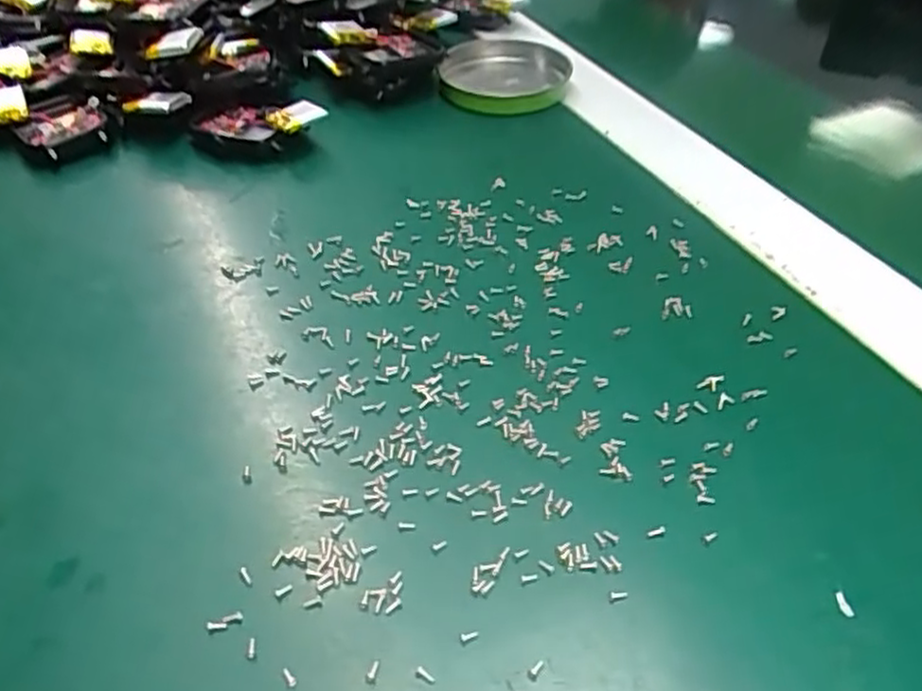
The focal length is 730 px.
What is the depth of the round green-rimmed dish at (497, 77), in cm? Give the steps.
Edges: (436, 73), (571, 76)
Real size: about 6.7 cm
Size in pixels = sqrt((571 - 436)^2 + (76 - 73)^2) = 135 px
Depth = focal length * real size / size in pixels = 730 * 6.7 / 135 = 36.2 cm
